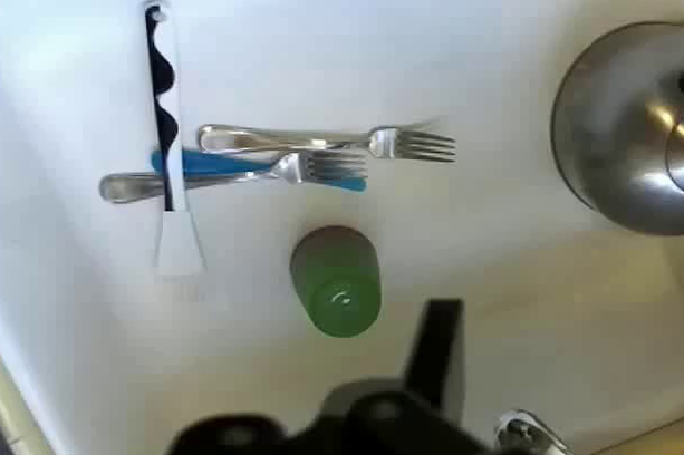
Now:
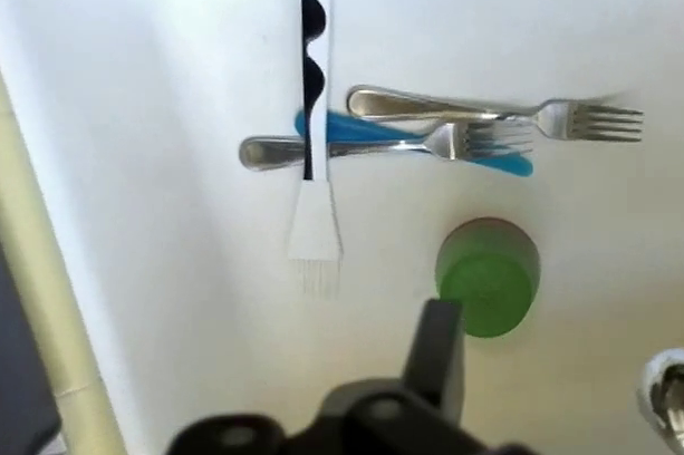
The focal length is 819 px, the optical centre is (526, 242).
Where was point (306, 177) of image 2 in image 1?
[167, 207]
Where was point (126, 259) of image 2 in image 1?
[34, 316]
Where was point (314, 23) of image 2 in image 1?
[163, 79]
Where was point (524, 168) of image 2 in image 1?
[361, 185]
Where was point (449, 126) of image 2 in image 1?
[293, 155]
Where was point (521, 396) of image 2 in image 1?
[369, 361]
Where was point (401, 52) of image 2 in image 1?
[245, 95]
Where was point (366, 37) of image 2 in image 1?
[212, 82]
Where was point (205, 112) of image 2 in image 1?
[65, 157]
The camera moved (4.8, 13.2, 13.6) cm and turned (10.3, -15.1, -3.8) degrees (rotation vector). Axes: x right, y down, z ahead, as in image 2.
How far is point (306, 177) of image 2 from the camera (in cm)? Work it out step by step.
In image 1: (167, 207)
Lens distortion: small
With the camera's turn undone = (167, 207) rotated by (-10.3, 15.1, 3.8) degrees = (400, 337)
Parallax in y = 337 − 177 = 160 px
Pixels from centre = 337 − 242 = 95 px
Depth = (focal length × move down − pixels from centre × move ahead) / parallax = (819 × 13.2 − 95 × 13.6) / 160 = (10810.8 − 1292) / 160 = 9518.8 / 160 = 59.5 cm
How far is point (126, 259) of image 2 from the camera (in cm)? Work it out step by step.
In image 1: (34, 316)
Lens distortion: small
With the camera's turn undone = (34, 316) rotated by (-10.3, 15.1, 3.8) degrees = (276, 428)
Parallax in y = 428 − 259 = 169 px
Pixels from centre = 428 − 242 = 186 px
Depth = (focal length × move down − pixels from centre × move ahead) / parallax = (819 × 13.2 − 186 × 13.6) / 169 = (10810.8 − 2529.6) / 169 = 8281.2 / 169 = 49.0 cm
